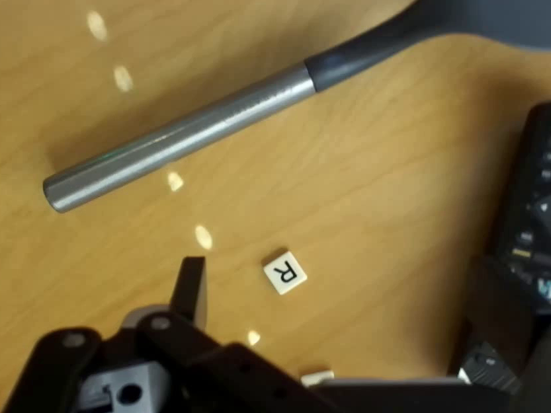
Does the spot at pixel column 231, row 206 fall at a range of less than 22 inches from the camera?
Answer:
yes
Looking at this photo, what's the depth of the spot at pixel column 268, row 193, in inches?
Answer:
approx. 10.8 inches
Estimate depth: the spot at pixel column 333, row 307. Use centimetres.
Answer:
approx. 27.6 centimetres
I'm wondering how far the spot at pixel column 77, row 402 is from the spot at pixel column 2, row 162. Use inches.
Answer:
approx. 9.5 inches
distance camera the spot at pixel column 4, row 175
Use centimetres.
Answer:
approx. 28.4 centimetres
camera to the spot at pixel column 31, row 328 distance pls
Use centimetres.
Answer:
approx. 29.1 centimetres
